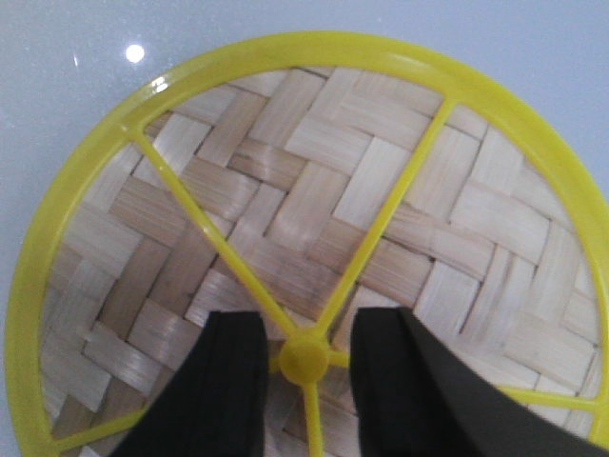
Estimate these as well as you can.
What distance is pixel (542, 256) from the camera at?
Pixel (542, 256) lies at roughly 15.3 centimeters from the camera.

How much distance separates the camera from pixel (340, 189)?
The depth of pixel (340, 189) is 15.1 centimeters.

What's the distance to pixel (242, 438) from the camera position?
Relative to the camera, pixel (242, 438) sits at a depth of 7.3 centimeters.

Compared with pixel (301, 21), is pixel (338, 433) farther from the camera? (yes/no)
No.

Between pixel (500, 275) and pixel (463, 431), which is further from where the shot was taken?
Seen from the camera, of pixel (463, 431) and pixel (500, 275) the further one is pixel (500, 275).

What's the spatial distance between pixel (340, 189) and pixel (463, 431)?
In the real scene, pixel (340, 189) and pixel (463, 431) are separated by 9.2 centimeters, point to point.

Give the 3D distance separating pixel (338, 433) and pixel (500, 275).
The distance of pixel (338, 433) from pixel (500, 275) is about 7.0 centimeters.

